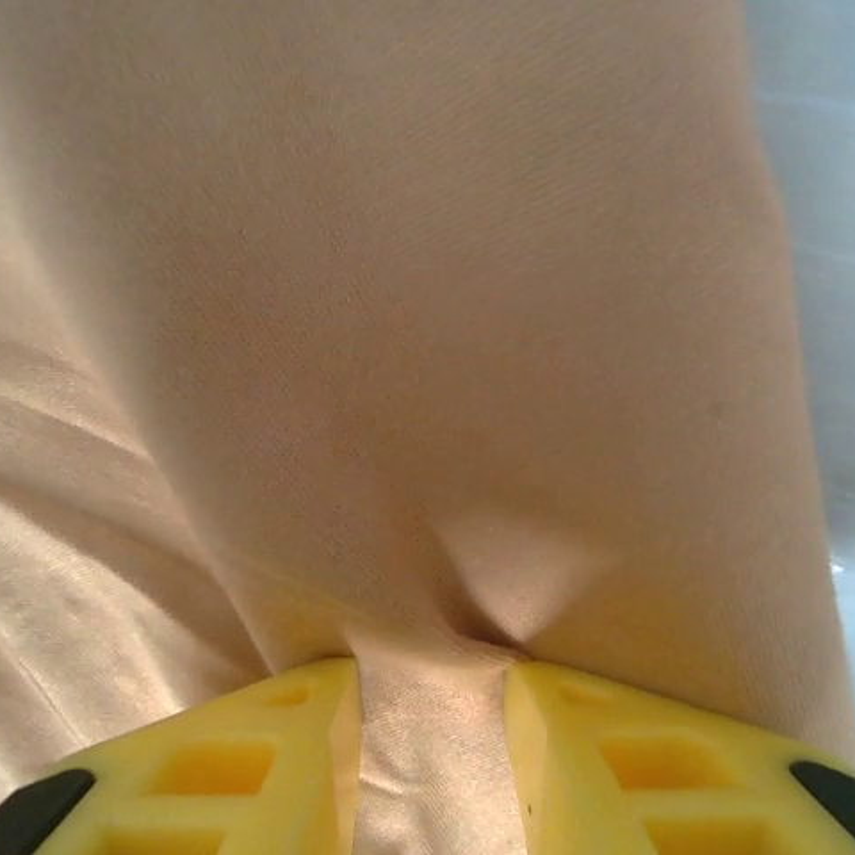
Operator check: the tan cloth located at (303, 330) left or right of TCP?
left

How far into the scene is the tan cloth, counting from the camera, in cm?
7.5

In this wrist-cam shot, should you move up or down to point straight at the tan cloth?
up

